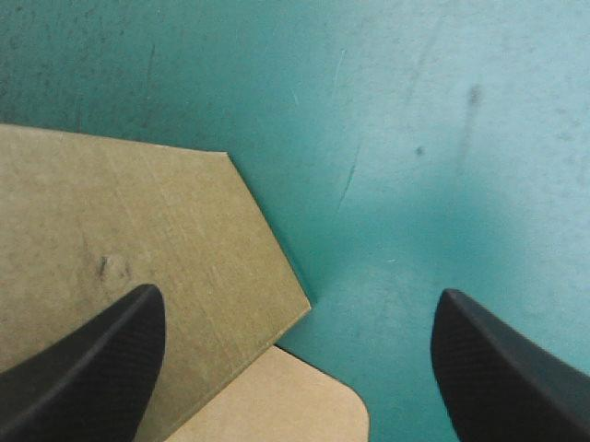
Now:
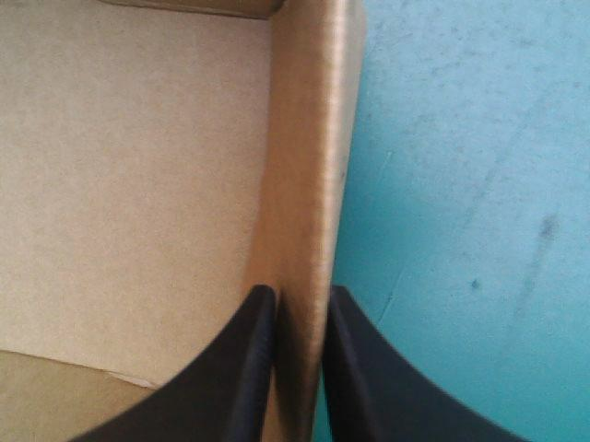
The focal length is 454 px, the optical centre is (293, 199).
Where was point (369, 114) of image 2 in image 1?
[326, 24]
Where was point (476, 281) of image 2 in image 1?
[420, 148]
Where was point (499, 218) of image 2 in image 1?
[433, 93]
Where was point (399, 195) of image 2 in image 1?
[353, 85]
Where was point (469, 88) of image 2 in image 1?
out of view
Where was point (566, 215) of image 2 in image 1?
[488, 82]
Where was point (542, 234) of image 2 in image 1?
[470, 101]
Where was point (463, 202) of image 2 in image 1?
[403, 83]
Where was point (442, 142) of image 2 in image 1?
[382, 37]
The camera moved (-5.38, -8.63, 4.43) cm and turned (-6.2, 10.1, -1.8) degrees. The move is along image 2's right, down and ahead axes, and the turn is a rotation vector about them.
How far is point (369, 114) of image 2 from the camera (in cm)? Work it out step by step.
Same point in image 1: (326, 24)
Lens distortion: small
Without the rotation = (326, 24) rotated by (6.2, -10.1, 1.8) degrees = (252, -36)
Parallax in y = -36 - 114 = -150 px
Pixels from centre = -36 - 199 = -235 px
Depth = (focal length * move down - pixels from centre * move ahead) / parallax = (454 * (-8.63) - (-235) * 4.43) / (-150) = (-3918.02 - (-1041.05)) / (-150) = -2876.97 / (-150) = 19.2 cm
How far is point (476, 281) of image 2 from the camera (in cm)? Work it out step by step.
Same point in image 1: (420, 148)
Lens distortion: small
Without the rotation = (420, 148) rotated by (6.2, -10.1, 1.8) degrees = (341, 103)
Parallax in y = 103 - 281 = -178 px
Pixels from centre = 103 - 199 = -96 px
Depth = (focal length * move down - pixels from centre * move ahead) / parallax = (454 * (-8.63) - (-96) * 4.43) / (-178) = (-3918.02 - (-425.28)) / (-178) = -3492.74 / (-178) = 19.6 cm
